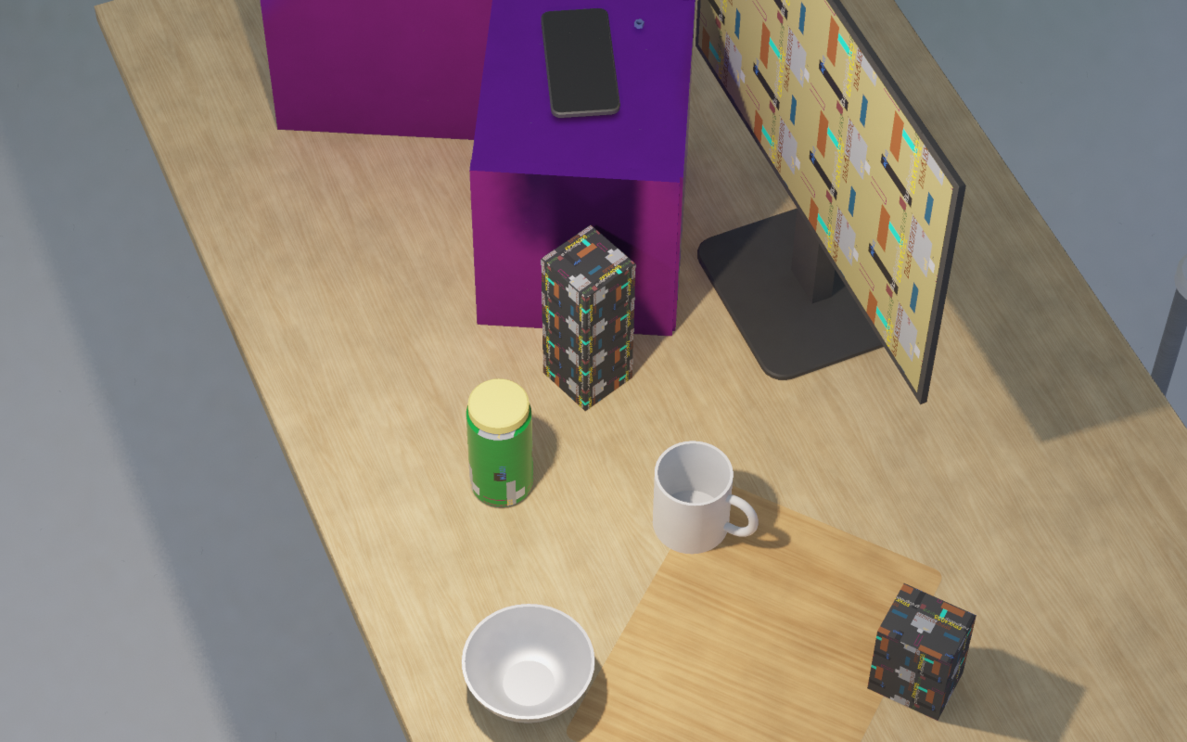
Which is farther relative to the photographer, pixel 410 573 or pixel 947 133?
pixel 947 133

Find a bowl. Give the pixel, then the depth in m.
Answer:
(528, 662), 2.743 m

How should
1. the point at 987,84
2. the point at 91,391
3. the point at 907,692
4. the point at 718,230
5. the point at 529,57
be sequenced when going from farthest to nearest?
the point at 987,84 → the point at 91,391 → the point at 718,230 → the point at 529,57 → the point at 907,692

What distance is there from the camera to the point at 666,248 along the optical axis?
2880mm

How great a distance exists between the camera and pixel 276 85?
3.124 m

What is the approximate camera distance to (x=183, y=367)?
4001 mm

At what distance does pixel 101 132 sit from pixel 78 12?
0.914 ft

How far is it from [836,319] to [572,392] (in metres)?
0.319

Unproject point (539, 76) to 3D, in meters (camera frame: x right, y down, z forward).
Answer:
(-0.059, -0.322, 2.883)

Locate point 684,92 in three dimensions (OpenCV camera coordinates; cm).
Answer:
(9.9, -30.3, 287.0)

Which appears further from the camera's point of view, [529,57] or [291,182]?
[291,182]

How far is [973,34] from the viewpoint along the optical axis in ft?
14.526

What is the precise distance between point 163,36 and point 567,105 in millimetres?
682

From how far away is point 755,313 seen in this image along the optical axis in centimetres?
301.4

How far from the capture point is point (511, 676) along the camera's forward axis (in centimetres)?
273.3

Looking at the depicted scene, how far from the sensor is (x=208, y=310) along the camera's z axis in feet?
13.345

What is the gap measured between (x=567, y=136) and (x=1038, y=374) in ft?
1.989

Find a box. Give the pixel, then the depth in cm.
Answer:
(921, 651), 262.6 cm

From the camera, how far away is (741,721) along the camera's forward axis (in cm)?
270.8
